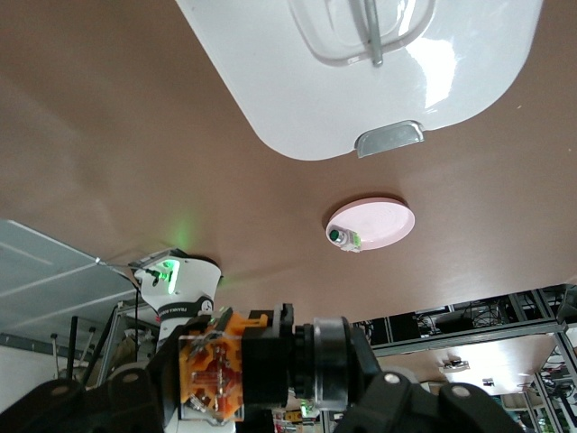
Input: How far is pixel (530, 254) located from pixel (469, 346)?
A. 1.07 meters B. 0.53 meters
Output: A
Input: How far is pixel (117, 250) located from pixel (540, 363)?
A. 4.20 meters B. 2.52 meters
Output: B
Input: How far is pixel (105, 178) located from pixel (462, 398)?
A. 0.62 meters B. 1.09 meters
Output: A
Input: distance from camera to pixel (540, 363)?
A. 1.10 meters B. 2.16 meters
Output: B
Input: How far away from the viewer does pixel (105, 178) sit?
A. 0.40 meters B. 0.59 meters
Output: B
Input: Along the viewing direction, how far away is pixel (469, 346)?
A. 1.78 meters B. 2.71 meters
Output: A
